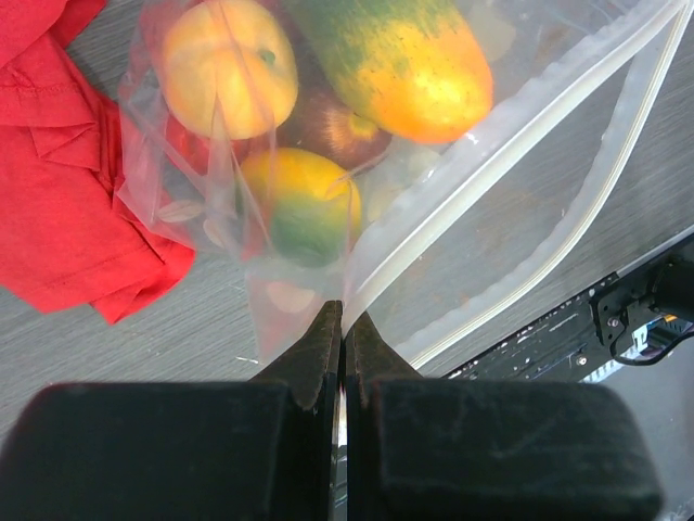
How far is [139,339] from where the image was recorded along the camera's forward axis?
0.312 metres

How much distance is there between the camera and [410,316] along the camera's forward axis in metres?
0.386

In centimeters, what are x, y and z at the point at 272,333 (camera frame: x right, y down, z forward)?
(-6.1, 5.8, 34.6)

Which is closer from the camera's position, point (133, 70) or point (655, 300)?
point (133, 70)

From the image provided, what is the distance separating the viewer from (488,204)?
383 mm

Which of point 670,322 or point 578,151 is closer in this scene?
point 578,151

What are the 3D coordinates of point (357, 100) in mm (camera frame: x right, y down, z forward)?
(4, -72, 188)

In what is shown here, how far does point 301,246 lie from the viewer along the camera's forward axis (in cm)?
22.3

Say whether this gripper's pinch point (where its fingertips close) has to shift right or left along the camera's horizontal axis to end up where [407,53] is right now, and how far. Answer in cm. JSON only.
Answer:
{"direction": "right", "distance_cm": 2.6}

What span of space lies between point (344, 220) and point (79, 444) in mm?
190

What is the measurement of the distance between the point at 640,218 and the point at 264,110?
1.442 ft

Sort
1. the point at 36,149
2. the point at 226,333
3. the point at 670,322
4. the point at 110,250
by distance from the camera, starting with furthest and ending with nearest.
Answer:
the point at 670,322 > the point at 226,333 > the point at 110,250 > the point at 36,149

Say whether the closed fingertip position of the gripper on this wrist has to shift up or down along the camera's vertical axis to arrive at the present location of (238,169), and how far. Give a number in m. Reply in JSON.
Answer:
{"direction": "up", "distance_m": 0.063}

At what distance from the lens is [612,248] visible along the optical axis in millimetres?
452

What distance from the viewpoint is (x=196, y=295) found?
0.317 m

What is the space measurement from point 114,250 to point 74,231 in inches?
0.99

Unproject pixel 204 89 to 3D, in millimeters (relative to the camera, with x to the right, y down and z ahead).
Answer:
(-63, -76, 186)

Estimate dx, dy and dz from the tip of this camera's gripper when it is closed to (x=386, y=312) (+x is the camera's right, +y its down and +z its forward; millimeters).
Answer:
(37, 27, 227)

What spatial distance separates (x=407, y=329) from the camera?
389 millimetres

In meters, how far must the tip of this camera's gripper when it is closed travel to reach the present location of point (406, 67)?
0.101

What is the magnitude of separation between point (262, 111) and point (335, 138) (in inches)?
1.49

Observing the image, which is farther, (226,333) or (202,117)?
(226,333)

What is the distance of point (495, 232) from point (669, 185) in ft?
0.746

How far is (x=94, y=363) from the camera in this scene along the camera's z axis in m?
0.306

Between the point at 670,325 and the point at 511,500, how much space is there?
62.1 cm

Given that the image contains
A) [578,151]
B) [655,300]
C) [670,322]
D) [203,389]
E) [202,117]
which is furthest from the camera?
[670,322]

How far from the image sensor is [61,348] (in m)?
0.296
